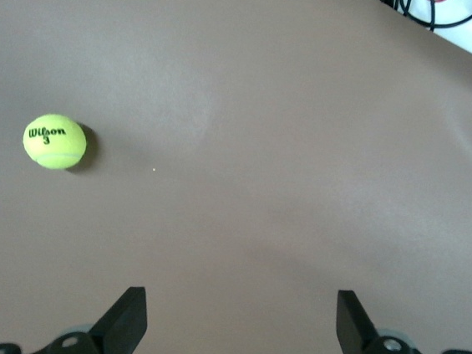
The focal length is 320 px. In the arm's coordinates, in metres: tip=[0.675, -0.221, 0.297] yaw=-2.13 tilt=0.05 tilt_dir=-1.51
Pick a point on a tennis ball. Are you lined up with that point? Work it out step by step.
Tennis ball: pixel (54, 141)
Where the gripper would land: (247, 216)
Offset right in the image ≈ -0.229 m
Offset up in the image ≈ 0.108 m
Image right, in the arm's axes = (cos(yaw), sin(yaw)) = (cos(-2.13), sin(-2.13)) = (-0.531, -0.848)
Image up, in the arm's axes = (-sin(yaw), cos(yaw)) = (0.848, -0.531)
Move = offset right × image right + offset up × image up = -0.229 × (-0.531, -0.848) + 0.108 × (0.848, -0.531) = (0.213, 0.137) m
Target = tip + move = (0.675, -0.221) + (0.213, 0.137) = (0.888, -0.084) m
Distance to move = √(0.213² + 0.137²) = 0.253 m
Lined up (within 0.02 m)? 0.253 ≥ 0.02, so no
